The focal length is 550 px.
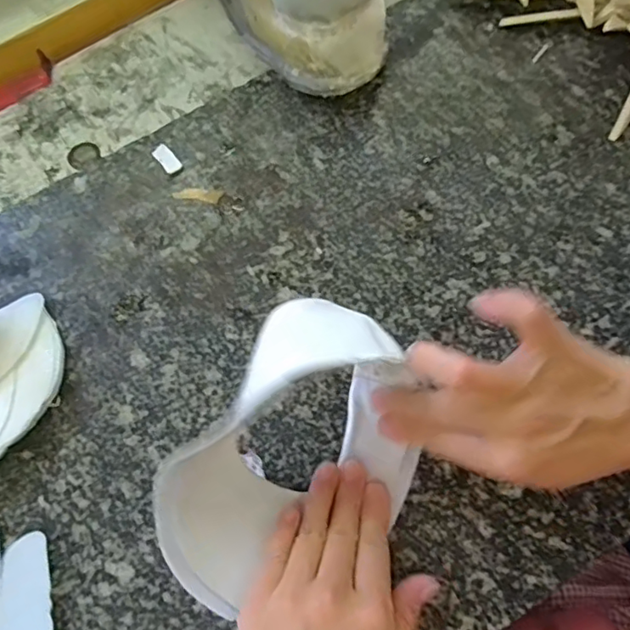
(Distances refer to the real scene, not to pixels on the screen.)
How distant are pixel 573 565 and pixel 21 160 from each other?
0.465m

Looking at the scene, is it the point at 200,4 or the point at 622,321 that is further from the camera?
the point at 200,4

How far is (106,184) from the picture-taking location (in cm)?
38.5

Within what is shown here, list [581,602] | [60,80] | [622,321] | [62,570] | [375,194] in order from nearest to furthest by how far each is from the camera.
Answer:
[62,570] < [622,321] < [375,194] < [581,602] < [60,80]

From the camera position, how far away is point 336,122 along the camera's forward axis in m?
0.398

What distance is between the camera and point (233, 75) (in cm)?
45.1

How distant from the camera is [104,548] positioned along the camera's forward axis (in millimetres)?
295

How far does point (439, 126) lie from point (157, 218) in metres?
0.206

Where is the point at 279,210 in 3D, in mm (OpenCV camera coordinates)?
(-24, -69, 372)

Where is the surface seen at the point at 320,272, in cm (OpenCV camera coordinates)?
(0.3, -2.7, 35.4)

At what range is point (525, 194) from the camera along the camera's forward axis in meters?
0.371

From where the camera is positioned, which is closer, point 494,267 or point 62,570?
point 62,570

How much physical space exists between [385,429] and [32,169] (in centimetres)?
33.4

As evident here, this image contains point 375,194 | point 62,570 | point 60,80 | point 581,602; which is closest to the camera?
point 62,570

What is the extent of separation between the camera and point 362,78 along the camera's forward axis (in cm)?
38.9

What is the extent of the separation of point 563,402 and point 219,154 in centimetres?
27.6

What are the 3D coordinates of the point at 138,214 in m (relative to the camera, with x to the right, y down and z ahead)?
(-0.121, -0.068, 0.375)

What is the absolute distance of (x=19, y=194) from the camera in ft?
1.362

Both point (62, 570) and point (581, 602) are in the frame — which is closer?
point (62, 570)

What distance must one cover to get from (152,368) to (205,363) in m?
0.034

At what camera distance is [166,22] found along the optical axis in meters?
0.477

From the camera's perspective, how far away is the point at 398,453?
1.008ft

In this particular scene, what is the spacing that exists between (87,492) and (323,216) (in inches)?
8.86
